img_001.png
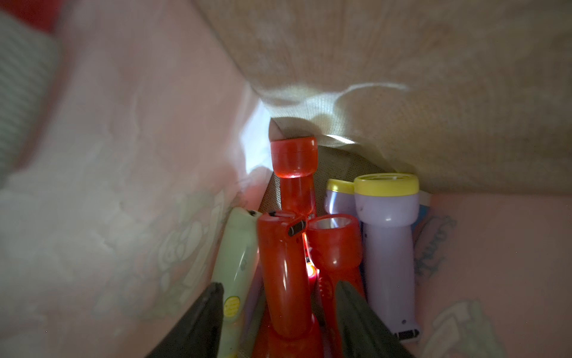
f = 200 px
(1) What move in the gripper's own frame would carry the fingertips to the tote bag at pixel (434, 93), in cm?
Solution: Right by 5.0 centimeters, up by 8.2 centimeters, forward by 0.9 centimeters.
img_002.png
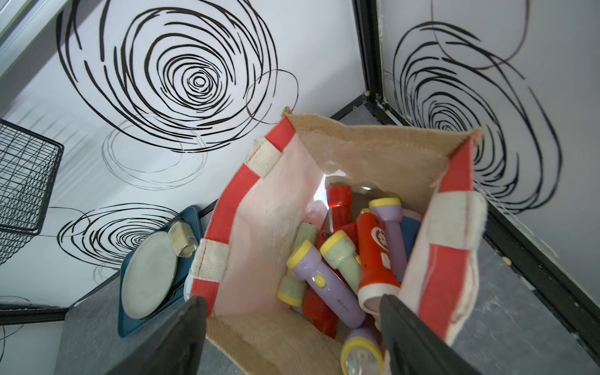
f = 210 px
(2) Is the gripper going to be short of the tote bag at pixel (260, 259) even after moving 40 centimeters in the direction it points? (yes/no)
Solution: No.
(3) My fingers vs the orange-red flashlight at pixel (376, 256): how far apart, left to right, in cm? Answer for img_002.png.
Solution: Right by 9.7 centimeters.
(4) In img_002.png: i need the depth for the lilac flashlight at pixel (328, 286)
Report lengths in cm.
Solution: About 27.8 centimeters.
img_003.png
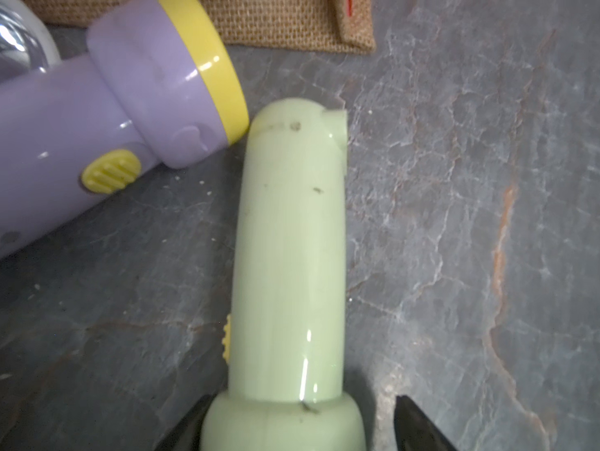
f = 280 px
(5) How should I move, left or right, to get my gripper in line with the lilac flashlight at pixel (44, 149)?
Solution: Left.
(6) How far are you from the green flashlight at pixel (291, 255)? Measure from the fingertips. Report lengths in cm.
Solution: About 5.2 centimeters.
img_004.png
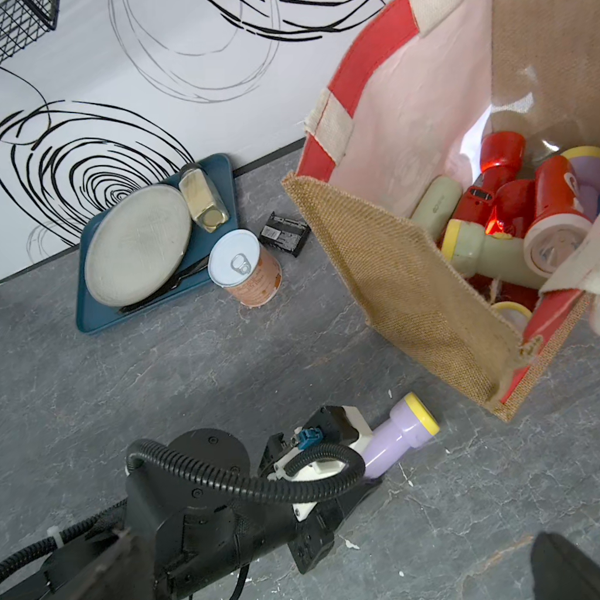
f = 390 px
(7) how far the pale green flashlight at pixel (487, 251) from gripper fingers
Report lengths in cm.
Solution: About 29.5 centimeters.
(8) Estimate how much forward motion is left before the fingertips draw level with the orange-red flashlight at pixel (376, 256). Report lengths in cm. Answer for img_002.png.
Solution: About 12.7 centimeters.
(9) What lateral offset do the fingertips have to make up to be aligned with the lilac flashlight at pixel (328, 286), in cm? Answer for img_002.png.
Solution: Right by 4.3 centimeters.
